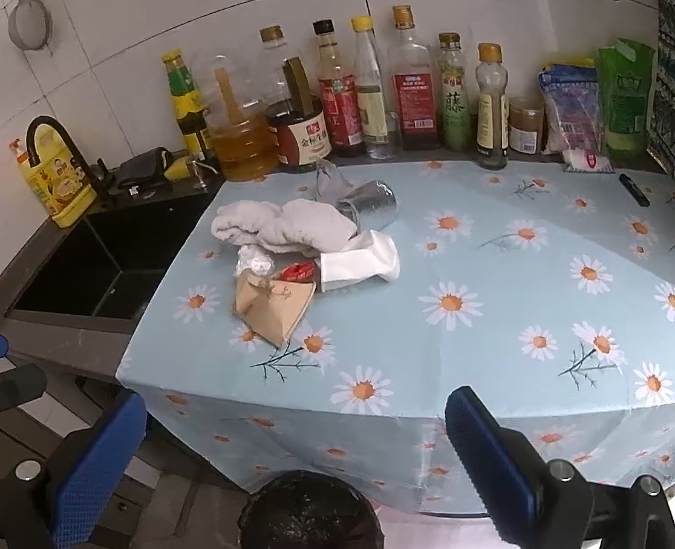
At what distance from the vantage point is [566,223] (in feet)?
1.415

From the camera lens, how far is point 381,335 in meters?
0.365

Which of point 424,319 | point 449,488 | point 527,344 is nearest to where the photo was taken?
point 527,344

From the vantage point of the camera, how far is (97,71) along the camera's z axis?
60.3 cm

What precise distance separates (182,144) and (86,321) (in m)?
0.455

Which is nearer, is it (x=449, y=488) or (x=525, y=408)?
(x=525, y=408)

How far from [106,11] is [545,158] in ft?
2.892

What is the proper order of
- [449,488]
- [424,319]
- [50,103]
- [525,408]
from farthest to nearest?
[50,103], [449,488], [424,319], [525,408]

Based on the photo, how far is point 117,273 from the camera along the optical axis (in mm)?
828

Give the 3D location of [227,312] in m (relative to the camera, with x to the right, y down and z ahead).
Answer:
(-0.129, 0.044, 0.423)

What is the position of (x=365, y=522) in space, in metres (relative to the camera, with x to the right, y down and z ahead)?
(0.061, 0.426, 0.539)

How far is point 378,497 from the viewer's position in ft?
1.801

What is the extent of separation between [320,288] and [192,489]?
1.037m

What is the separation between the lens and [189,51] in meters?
0.574

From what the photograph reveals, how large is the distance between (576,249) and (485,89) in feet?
0.853

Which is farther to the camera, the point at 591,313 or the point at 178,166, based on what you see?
the point at 178,166

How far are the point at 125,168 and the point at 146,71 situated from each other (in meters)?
0.241

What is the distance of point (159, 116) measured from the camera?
0.687 meters

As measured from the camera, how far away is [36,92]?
61.0 cm

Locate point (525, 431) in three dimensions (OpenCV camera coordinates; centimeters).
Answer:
(18.0, 14.1, 29.2)

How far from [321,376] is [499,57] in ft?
1.571

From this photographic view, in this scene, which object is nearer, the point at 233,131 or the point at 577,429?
the point at 577,429
